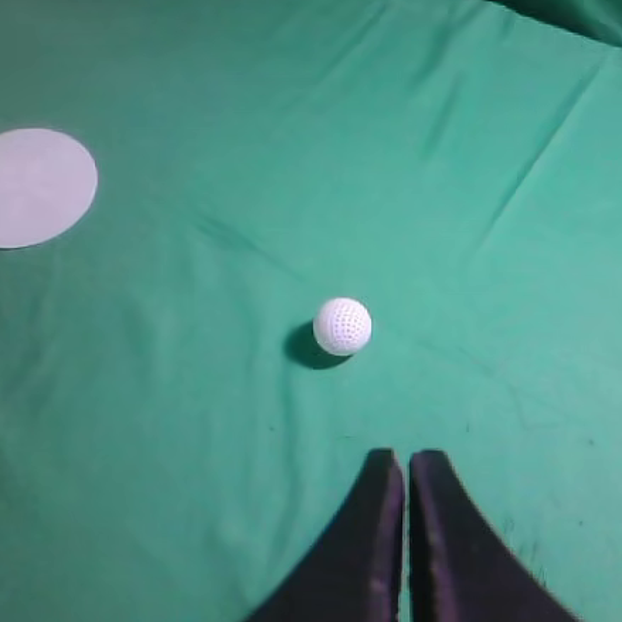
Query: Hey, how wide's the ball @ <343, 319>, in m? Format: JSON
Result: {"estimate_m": 0.039}
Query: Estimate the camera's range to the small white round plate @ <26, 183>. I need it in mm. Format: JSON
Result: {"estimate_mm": 582}
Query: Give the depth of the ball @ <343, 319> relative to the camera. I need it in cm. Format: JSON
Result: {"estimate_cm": 46.8}
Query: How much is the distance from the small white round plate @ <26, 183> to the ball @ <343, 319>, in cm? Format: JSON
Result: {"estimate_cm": 31.5}
